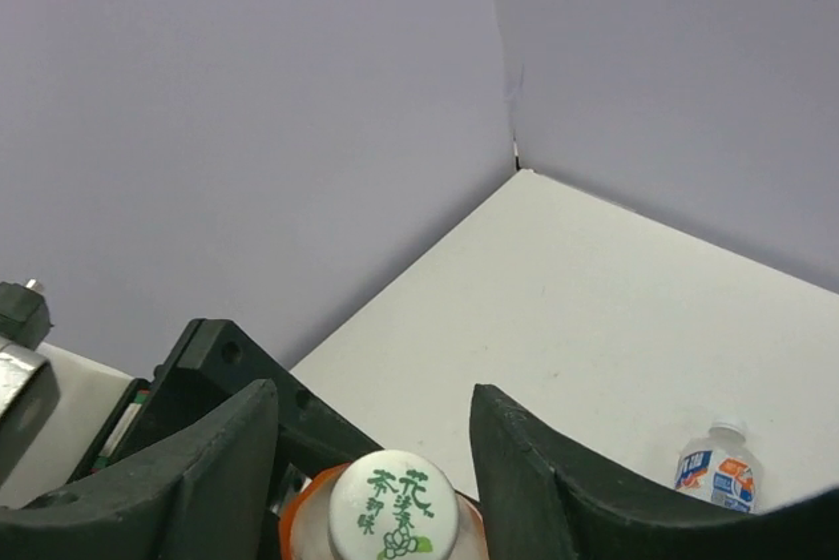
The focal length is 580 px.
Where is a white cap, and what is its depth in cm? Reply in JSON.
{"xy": [392, 504], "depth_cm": 12.7}
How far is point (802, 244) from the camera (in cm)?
66.0
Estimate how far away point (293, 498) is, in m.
0.188
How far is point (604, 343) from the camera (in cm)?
70.5
